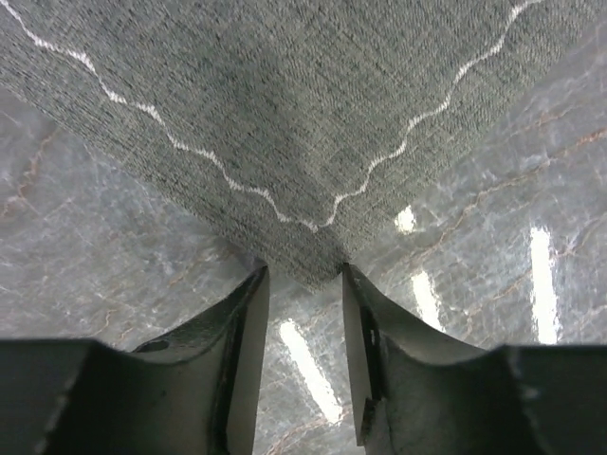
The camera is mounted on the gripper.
The distance of the napkin near column 285, row 114 from pixel column 360, row 364 is about 8.2 cm.
The photo places the napkin near column 285, row 114 at a depth of 12.4 cm.
Of pixel column 433, row 341 and pixel column 479, row 250, the one farther from the camera is pixel column 479, row 250.
The direct distance between pixel column 327, row 221 and pixel column 477, row 316 works out to 9.0 cm.
Relative to the camera, pixel column 327, row 221 sits at a depth of 14.4 cm.
Along the camera's viewing axis, pixel column 360, row 364 is 9.8 cm out.
